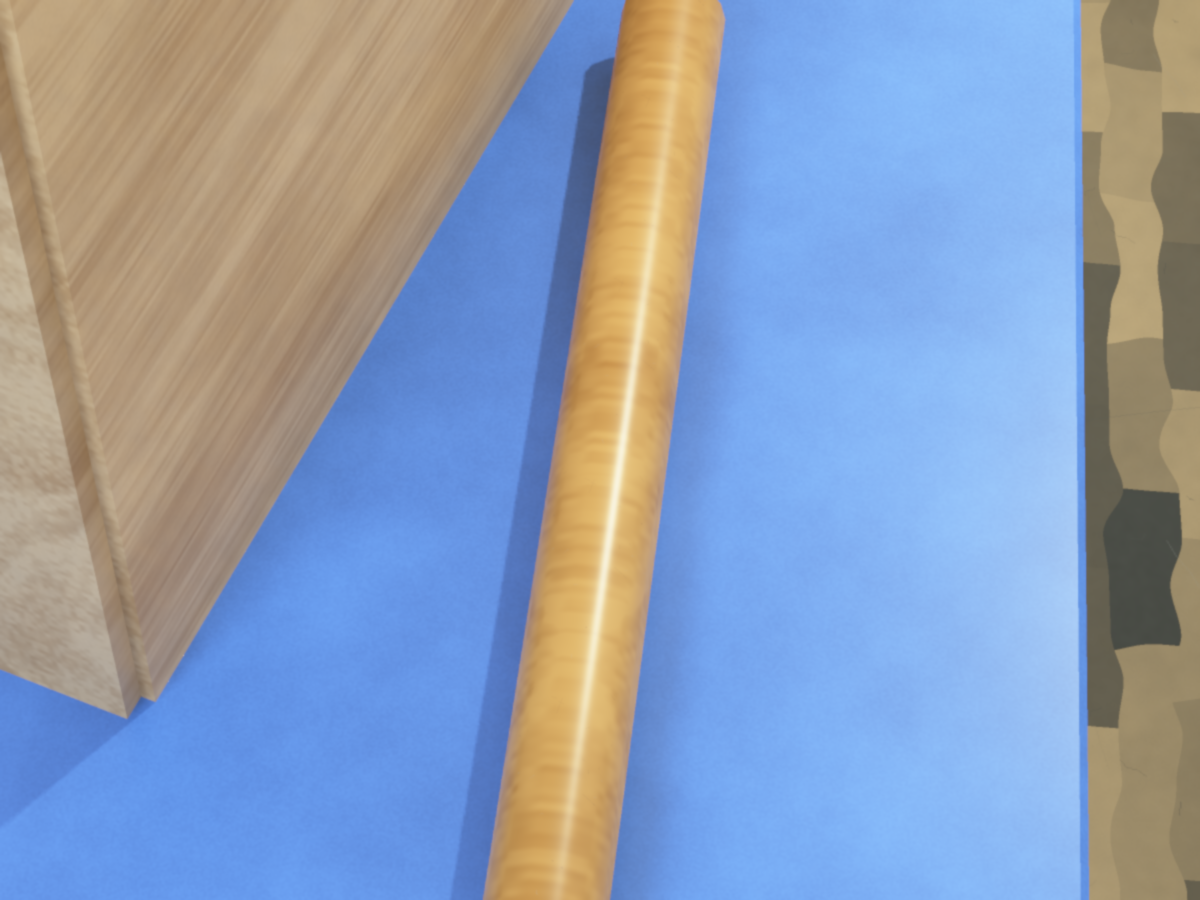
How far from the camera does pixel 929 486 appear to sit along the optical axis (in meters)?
0.718

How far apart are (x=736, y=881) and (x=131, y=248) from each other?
0.182 meters

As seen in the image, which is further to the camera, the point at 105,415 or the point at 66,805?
the point at 66,805

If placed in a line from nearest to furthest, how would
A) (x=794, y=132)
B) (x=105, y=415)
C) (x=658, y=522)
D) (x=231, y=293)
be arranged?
1. (x=105, y=415)
2. (x=231, y=293)
3. (x=658, y=522)
4. (x=794, y=132)

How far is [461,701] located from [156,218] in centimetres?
14.0

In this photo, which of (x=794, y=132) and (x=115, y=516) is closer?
(x=115, y=516)

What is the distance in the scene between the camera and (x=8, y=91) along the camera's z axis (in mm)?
529

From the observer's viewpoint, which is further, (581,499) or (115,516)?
(581,499)

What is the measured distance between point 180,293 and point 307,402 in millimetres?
96

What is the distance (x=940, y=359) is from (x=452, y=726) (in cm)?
14.5

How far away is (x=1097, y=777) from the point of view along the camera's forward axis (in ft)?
5.274

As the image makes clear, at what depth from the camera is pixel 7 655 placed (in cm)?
68.3

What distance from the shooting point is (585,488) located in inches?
27.03

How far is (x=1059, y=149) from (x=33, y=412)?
28.5cm

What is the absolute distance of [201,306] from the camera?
63.3cm

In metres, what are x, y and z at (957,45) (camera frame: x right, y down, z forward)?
(0.087, -0.099, 0.794)

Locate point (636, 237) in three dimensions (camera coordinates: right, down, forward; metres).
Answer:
(0.008, -0.047, 0.726)

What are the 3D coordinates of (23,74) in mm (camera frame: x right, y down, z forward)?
(-93, -61, 525)

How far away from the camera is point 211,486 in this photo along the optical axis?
2.208 ft

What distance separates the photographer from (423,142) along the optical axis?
728 mm

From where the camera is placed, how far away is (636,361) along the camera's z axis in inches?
27.80

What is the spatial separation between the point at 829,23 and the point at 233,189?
8.61 inches

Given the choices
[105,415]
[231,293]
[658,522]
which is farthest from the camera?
[658,522]
